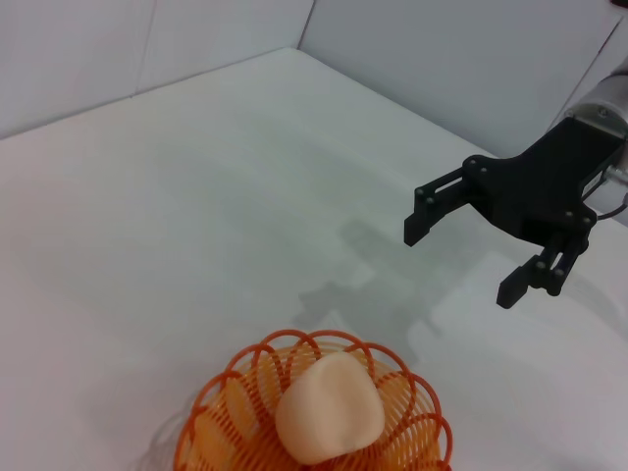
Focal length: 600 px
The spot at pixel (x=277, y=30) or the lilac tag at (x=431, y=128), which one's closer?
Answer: Lilac tag not visible.
Can you see whether the spot at pixel (x=567, y=147) or the spot at pixel (x=158, y=20) is farther from the camera?
Answer: spot at pixel (x=158, y=20)
Can you tell how far the basket at (x=235, y=392) is from the camera in centimetres? Number only.
Answer: 35.3
